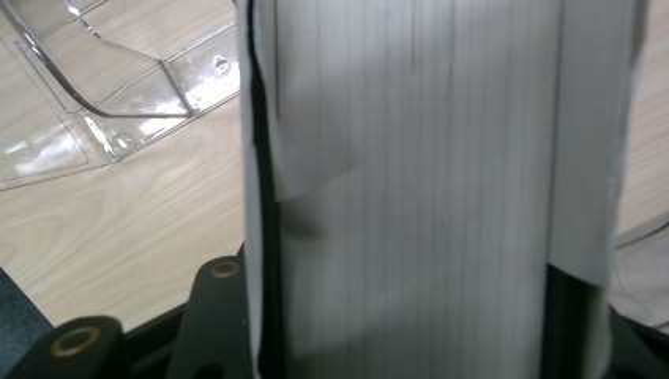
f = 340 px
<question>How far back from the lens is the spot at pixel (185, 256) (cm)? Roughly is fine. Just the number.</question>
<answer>30</answer>
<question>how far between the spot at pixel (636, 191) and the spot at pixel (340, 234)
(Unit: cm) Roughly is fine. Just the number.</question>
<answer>36</answer>
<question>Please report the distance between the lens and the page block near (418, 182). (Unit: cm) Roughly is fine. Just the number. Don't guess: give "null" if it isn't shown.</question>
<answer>6</answer>
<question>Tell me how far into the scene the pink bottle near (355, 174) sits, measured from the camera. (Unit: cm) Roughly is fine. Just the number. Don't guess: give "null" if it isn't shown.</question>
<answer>null</answer>
